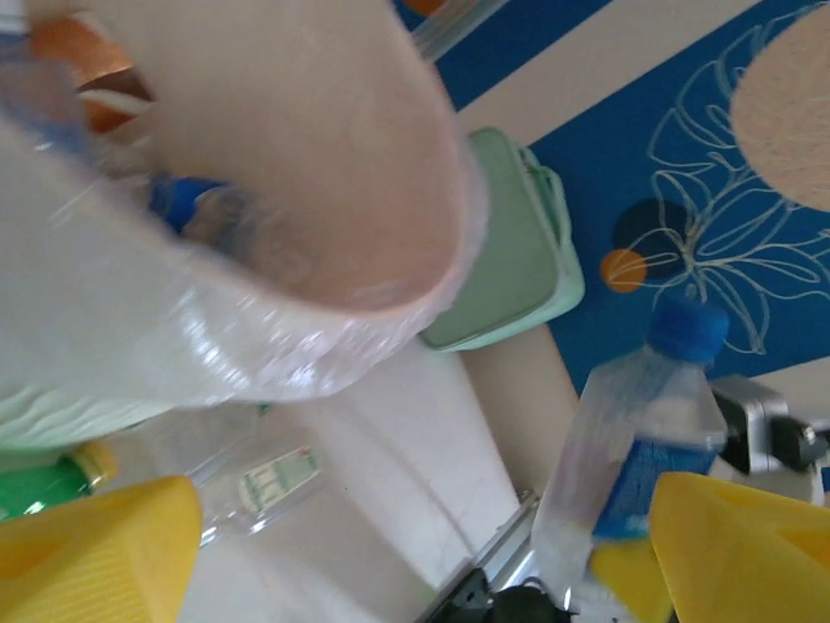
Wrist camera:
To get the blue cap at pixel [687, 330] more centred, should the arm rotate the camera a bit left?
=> no
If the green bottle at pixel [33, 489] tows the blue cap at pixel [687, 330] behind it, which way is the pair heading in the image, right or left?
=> left
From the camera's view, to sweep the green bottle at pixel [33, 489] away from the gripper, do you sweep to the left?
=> yes
